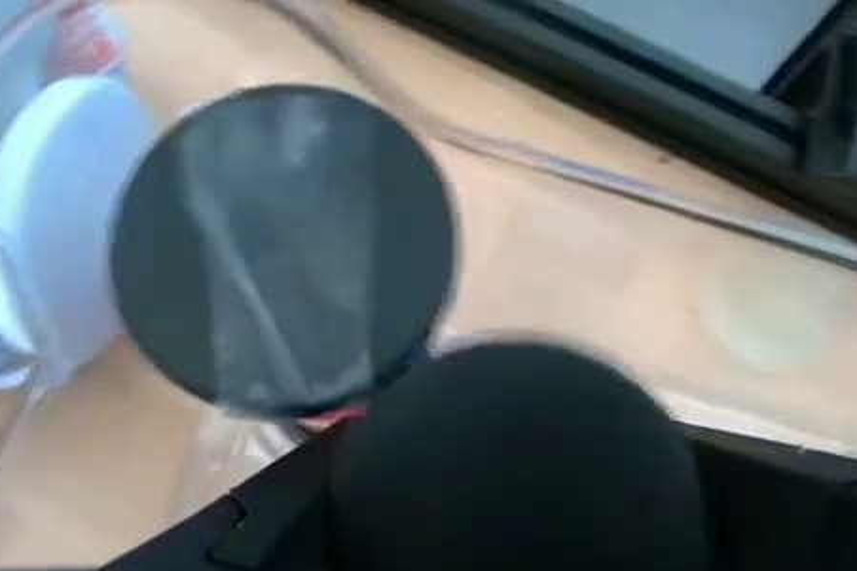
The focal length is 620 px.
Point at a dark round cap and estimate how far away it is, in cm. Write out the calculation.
Position in the image: (283, 255)
Opposite edges: (209, 399), (360, 99)
Span in the image = sqrt((360 - 209)^2 + (399 - 99)^2) = 336 px
Physical span: about 4.6 cm
Distance from the camera = focal length * physical span / span in the image = 620 * 4.6 / 336 = 8.5 cm
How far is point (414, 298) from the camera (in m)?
0.082
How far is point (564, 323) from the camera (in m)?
0.194
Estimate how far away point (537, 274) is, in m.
0.197
